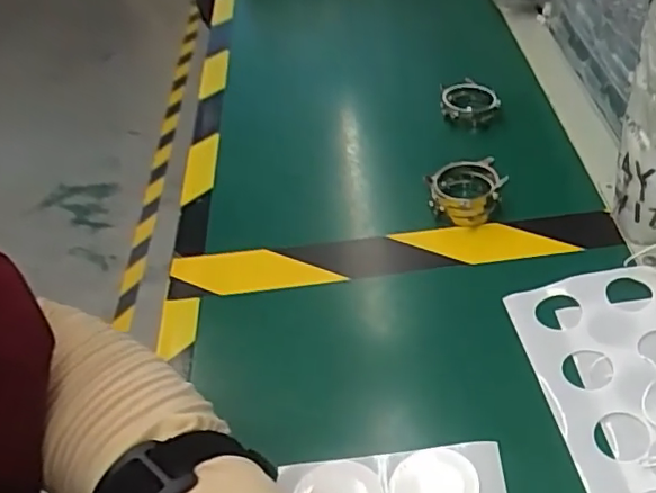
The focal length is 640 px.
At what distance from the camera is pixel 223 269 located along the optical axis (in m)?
0.446

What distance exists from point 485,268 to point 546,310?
2.14 inches

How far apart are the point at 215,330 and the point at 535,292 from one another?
0.673ft

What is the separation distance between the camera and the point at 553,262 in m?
0.409

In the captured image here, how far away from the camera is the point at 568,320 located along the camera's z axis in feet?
1.204

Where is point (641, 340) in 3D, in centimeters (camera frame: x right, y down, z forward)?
(17.9, 5.3, 33.8)

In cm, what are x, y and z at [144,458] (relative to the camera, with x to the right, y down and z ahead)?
(-7.0, 8.5, 27.1)

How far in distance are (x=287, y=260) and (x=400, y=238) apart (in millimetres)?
76

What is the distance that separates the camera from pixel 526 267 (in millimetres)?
411

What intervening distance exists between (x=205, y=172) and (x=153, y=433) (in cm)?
32.1

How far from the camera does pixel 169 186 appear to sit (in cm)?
186.4

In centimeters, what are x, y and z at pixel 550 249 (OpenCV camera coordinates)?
(15.1, 0.1, 42.0)

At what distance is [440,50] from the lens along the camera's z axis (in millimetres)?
934

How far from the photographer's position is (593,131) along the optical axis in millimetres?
712

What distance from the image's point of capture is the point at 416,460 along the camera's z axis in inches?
12.30

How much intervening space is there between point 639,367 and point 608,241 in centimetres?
11.9

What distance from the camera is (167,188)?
6.085 feet

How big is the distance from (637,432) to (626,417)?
11mm
